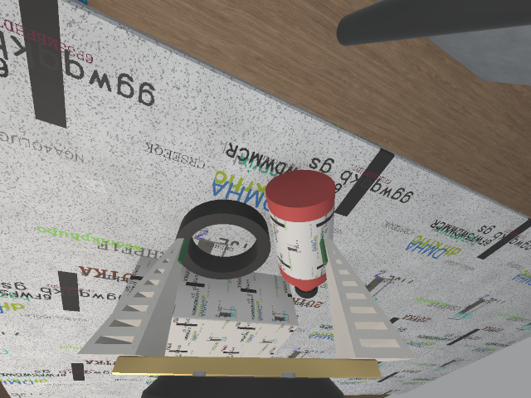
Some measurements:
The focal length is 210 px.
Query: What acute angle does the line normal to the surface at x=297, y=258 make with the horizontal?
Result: About 66°.
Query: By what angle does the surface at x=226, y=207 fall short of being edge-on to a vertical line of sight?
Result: About 0°.
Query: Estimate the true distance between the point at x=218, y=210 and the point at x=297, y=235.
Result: About 8 cm.
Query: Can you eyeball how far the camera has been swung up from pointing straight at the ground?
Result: About 35°.
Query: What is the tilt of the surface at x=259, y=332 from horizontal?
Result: About 0°.
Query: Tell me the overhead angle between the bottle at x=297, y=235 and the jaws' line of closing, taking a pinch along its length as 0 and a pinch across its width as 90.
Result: About 82°.
